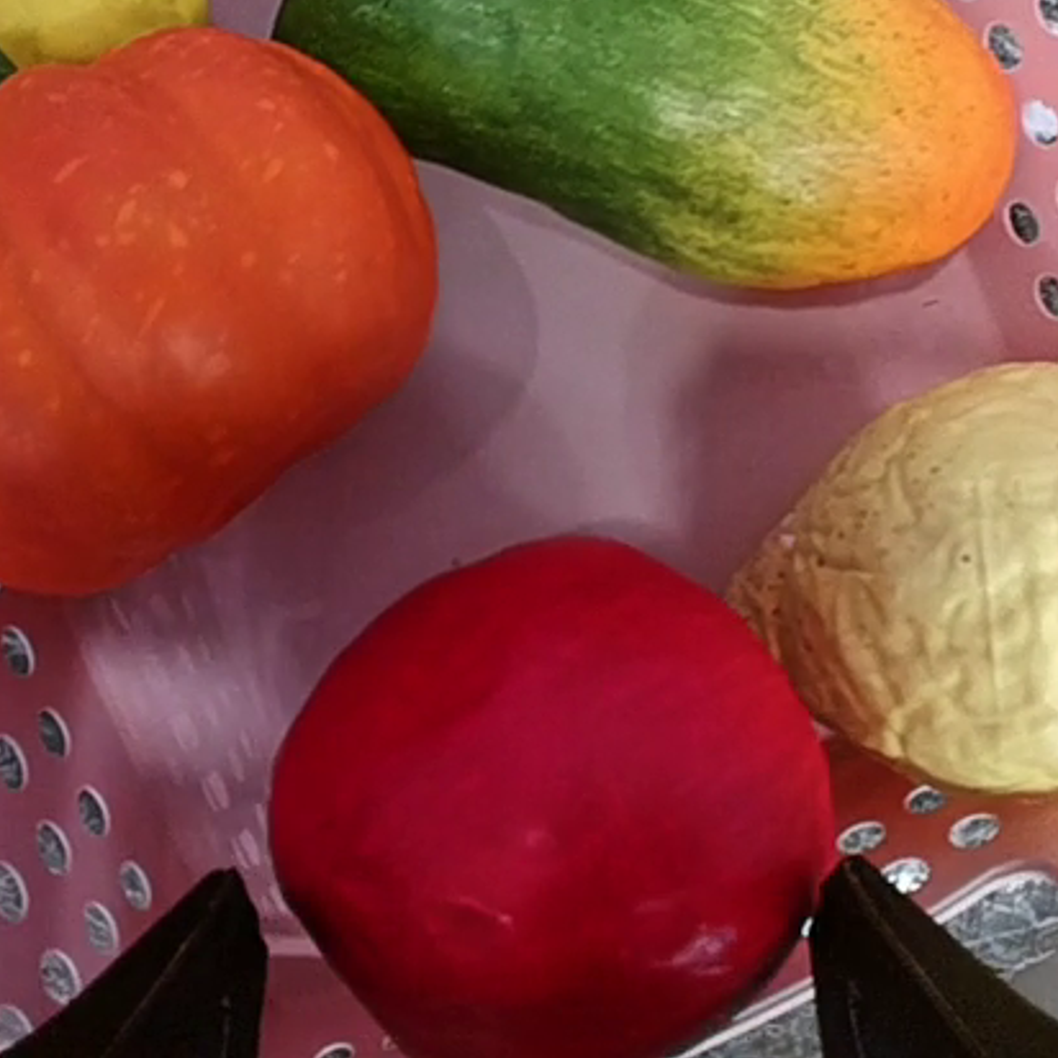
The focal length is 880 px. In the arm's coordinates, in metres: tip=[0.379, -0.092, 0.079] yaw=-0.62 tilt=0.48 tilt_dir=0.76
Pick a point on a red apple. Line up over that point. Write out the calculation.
Red apple: at (543, 805)
Where the gripper would land: (541, 915)
Gap right in the picture ≈ -0.001 m
Gap up in the picture ≈ 0.019 m
Picture right, in the arm's axes = (cos(yaw), sin(yaw)) = (cos(-0.62), sin(-0.62)) = (0.814, -0.581)
Picture up, in the arm's axes = (-sin(yaw), cos(yaw)) = (0.581, 0.814)
Move = gap right × picture right + gap up × picture up = -0.001 × (0.814, -0.581) + 0.019 × (0.581, 0.814) = (0.010, 0.016) m
Goal = tip + move = (0.379, -0.092) + (0.010, 0.016) = (0.389, -0.076) m
Distance to move = √(0.010² + 0.016²) = 0.019 m
Lined up before the move (within 0.02 m)? 0.019 < 0.02, so yes
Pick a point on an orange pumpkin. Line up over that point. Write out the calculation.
Orange pumpkin: at (134, 301)
Where the gripper would land: (541, 915)
Gap right in the picture ≈ -0.039 m
Gap up in the picture ≈ 0.068 m
Picture right, in the arm's axes = (cos(yaw), sin(yaw)) = (cos(-0.62), sin(-0.62)) = (0.814, -0.581)
Picture up, in the arm's axes = (-sin(yaw), cos(yaw)) = (0.581, 0.814)
Move = gap right × picture right + gap up × picture up = -0.039 × (0.814, -0.581) + 0.068 × (0.581, 0.814) = (0.008, 0.078) m
Goal = tip + move = (0.379, -0.092) + (0.008, 0.078) = (0.387, -0.014) m
Distance to move = √(0.008² + 0.078²) = 0.078 m
Lined up before the move (within 0.02 m)? 0.078 ≥ 0.02, so no
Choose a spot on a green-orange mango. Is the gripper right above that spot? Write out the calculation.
Green-orange mango: at (671, 60)
Where the gripper would land: (541, 915)
Gap right in the picture ≈ 0.020 m
Gap up in the picture ≈ 0.105 m
Picture right, in the arm's axes = (cos(yaw), sin(yaw)) = (cos(-0.62), sin(-0.62)) = (0.814, -0.581)
Picture up, in the arm's axes = (-sin(yaw), cos(yaw)) = (0.581, 0.814)
Move = gap right × picture right + gap up × picture up = 0.020 × (0.814, -0.581) + 0.105 × (0.581, 0.814) = (0.077, 0.074) m
Goal = tip + move = (0.379, -0.092) + (0.077, 0.074) = (0.456, -0.018) m
Distance to move = √(0.077² + 0.074²) = 0.107 m
Lined up (within 0.02 m)? 0.107 ≥ 0.02, so no
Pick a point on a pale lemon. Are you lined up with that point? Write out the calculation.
Pale lemon: at (1031, 573)
Where the gripper would land: (541, 915)
Gap right in the picture ≈ 0.062 m
Gap up in the picture ≈ 0.038 m
Picture right, in the arm's axes = (cos(yaw), sin(yaw)) = (cos(-0.62), sin(-0.62)) = (0.814, -0.581)
Picture up, in the arm's axes = (-sin(yaw), cos(yaw)) = (0.581, 0.814)
Move = gap right × picture right + gap up × picture up = 0.062 × (0.814, -0.581) + 0.038 × (0.581, 0.814) = (0.073, -0.005) m
Goal = tip + move = (0.379, -0.092) + (0.073, -0.005) = (0.452, -0.097) m
Distance to move = √(0.073² + (-0.005)²) = 0.073 m
Lined up (within 0.02 m)? 0.073 ≥ 0.02, so no
